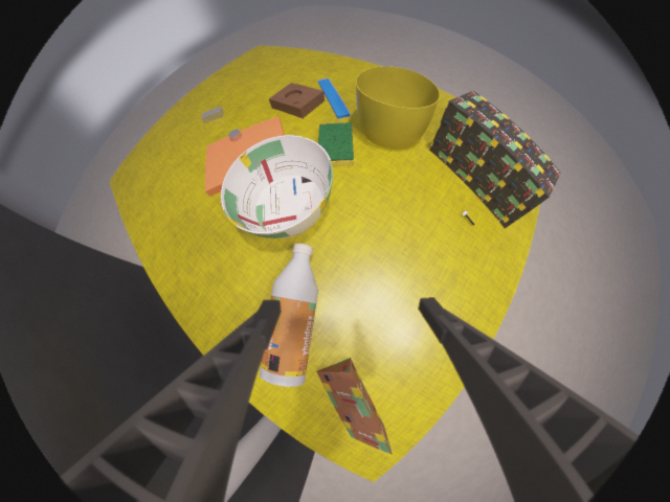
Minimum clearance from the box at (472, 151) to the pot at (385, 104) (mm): 19
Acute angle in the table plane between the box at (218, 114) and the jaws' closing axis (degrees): 4
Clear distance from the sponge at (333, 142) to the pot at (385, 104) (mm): 18
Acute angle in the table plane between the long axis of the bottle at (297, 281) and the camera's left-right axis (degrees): 82
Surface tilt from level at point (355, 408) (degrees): 58
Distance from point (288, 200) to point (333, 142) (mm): 148
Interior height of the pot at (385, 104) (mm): 120
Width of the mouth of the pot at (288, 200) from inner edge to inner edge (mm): 181
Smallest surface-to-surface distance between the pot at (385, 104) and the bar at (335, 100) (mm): 32
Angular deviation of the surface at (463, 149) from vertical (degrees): 0
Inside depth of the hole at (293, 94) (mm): 11
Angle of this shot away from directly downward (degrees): 17
